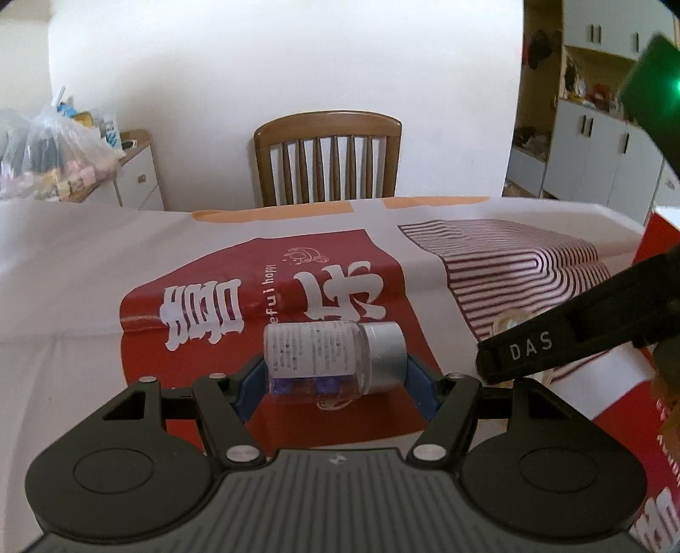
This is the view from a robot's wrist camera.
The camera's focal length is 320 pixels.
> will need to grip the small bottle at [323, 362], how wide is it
about 3.7 centimeters
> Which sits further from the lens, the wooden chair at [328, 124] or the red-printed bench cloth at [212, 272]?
the wooden chair
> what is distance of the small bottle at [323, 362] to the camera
about 13.5 centimeters
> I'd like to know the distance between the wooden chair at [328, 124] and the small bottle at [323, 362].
about 87.5 centimeters
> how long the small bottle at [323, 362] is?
about 6.3 centimeters
